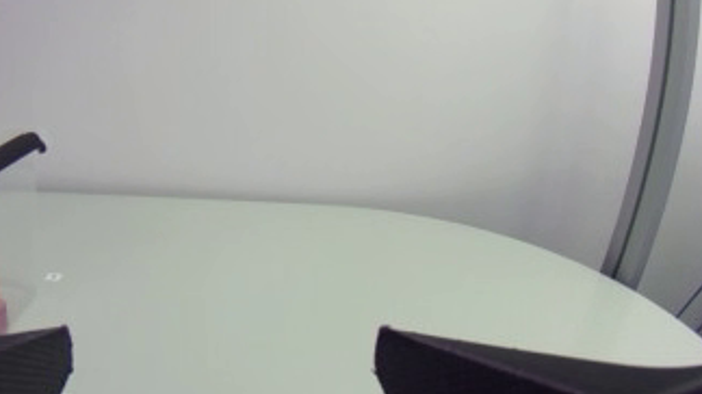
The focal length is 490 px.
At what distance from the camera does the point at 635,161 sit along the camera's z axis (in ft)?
2.097

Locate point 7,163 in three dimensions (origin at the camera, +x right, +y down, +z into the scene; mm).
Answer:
(-266, -29, 319)

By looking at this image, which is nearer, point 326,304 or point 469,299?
point 326,304

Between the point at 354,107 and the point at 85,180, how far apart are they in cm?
44.9

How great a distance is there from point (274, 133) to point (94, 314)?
407mm

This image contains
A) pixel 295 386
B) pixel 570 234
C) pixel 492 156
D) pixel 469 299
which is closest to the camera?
pixel 295 386

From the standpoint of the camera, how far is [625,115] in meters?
0.843

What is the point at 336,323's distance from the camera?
0.486 m

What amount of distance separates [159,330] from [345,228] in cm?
33.9

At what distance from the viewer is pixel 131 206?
26.98 inches

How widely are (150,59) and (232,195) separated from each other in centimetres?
25.2

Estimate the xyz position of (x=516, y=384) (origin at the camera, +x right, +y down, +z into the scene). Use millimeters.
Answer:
(26, 27, 68)

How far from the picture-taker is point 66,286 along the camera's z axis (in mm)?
463

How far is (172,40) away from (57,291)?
1.324 feet

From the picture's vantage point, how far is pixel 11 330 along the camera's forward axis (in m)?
0.370

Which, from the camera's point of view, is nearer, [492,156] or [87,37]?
[87,37]

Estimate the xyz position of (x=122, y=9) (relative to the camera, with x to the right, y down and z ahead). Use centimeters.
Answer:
(-32.3, -28.3, 63.3)

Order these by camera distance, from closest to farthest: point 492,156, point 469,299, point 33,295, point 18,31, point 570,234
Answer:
point 33,295 → point 469,299 → point 18,31 → point 492,156 → point 570,234

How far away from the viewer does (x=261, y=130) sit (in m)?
0.742

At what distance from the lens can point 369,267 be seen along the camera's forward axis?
609mm

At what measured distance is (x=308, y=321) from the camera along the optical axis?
0.484 metres

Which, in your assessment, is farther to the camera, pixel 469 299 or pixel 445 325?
pixel 469 299

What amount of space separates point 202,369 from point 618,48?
0.861m
